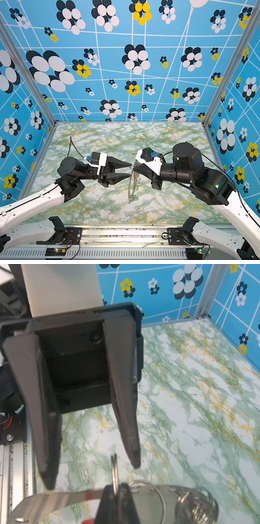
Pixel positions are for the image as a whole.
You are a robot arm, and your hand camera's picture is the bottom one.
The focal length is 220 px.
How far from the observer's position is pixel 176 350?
29.70 inches

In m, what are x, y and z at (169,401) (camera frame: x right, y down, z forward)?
(0.109, 0.017, 0.619)

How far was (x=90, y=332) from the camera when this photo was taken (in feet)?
0.44

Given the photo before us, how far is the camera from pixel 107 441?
52.5cm

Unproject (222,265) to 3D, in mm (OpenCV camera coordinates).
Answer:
(339, -451, 792)

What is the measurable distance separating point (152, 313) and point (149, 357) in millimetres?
254

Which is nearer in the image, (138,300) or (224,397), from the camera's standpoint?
(224,397)

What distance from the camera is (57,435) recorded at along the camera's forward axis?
0.11 m

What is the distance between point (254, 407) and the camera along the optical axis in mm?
644

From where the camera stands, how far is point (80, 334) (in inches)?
5.28

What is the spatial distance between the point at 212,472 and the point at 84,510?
0.948ft

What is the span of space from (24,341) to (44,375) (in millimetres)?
24

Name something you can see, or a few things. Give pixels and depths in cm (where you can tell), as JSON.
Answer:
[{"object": "table", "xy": [237, 420], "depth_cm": 61.0}, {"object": "keyring", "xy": [55, 501]}]

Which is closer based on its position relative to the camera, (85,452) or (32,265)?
(32,265)

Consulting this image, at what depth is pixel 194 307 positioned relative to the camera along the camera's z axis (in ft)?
3.06

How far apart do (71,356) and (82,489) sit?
14.97 inches

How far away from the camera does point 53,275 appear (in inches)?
4.72

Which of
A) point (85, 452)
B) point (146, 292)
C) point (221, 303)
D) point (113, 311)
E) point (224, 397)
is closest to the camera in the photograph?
point (113, 311)
